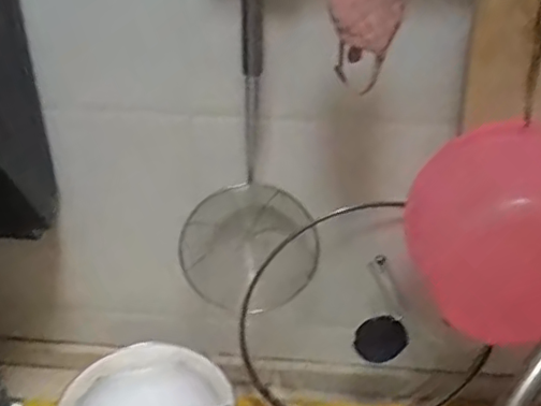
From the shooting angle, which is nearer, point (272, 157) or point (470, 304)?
point (470, 304)

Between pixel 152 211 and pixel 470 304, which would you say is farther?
pixel 152 211

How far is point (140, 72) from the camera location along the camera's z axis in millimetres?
693

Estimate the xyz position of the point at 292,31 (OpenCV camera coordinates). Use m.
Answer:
(0.022, -0.171, 0.643)

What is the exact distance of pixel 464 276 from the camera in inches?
26.12

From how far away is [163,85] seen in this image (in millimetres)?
691

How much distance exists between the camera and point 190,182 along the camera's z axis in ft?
2.428

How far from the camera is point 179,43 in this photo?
0.659 metres

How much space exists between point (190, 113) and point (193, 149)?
0.043m

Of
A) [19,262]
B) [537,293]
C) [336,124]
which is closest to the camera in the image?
[537,293]

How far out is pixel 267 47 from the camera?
0.670m

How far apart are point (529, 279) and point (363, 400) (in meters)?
0.374

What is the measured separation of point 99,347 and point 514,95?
63.5 cm

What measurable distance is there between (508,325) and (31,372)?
2.120 ft

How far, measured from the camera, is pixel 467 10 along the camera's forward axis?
0.565 m

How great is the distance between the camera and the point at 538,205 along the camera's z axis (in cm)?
54.3

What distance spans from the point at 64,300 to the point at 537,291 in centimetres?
58.8

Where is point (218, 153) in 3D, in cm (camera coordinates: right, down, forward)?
(-5.7, -5.4, 70.6)

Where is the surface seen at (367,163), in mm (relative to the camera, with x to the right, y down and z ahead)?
(108, -44, 730)

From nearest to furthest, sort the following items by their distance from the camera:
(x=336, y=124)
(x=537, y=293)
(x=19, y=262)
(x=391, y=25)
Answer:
1. (x=391, y=25)
2. (x=537, y=293)
3. (x=336, y=124)
4. (x=19, y=262)

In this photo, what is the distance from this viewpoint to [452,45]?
597 millimetres

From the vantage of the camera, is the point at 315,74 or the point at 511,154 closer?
the point at 511,154

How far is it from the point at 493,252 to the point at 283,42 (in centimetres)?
28.9
